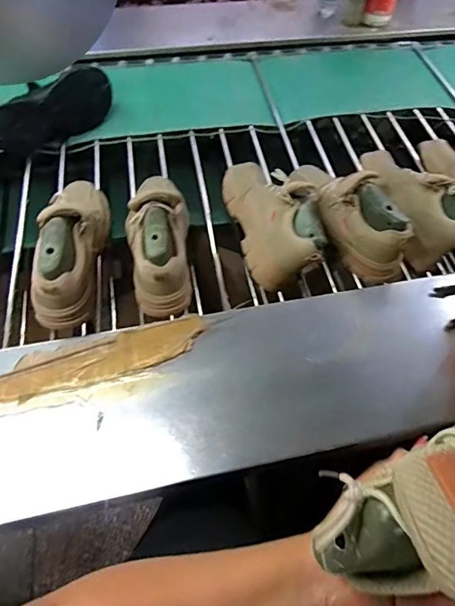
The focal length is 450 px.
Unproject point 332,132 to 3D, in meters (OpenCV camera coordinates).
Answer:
(0.265, -0.427, 1.078)

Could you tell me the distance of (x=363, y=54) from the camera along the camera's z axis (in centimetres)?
130.2

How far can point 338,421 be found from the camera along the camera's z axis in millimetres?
631

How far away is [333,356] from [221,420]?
19.7 centimetres

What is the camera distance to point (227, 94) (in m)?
1.162

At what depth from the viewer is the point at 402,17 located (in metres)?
1.591

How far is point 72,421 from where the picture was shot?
2.109ft

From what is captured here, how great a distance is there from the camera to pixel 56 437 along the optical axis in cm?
63.3

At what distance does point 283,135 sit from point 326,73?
0.320 metres

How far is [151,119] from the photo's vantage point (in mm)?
1100

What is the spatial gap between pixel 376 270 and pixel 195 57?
0.897m

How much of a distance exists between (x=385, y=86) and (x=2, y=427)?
1204 mm

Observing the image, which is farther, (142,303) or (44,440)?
(142,303)

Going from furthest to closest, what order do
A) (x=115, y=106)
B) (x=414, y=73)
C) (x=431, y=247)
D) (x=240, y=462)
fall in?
(x=414, y=73) > (x=115, y=106) > (x=431, y=247) > (x=240, y=462)

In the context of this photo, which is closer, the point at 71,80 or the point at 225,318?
the point at 225,318

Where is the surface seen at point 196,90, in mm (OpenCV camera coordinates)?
(-80, -572, 1174)

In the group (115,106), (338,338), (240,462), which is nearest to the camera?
(240,462)

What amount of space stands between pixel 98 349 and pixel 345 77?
101.4cm

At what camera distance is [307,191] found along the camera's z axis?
2.678 ft

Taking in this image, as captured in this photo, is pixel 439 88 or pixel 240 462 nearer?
pixel 240 462

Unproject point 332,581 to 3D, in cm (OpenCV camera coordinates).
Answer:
(8.3, 21.3, 35.8)

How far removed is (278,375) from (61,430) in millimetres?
310

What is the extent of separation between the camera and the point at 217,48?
4.203 feet
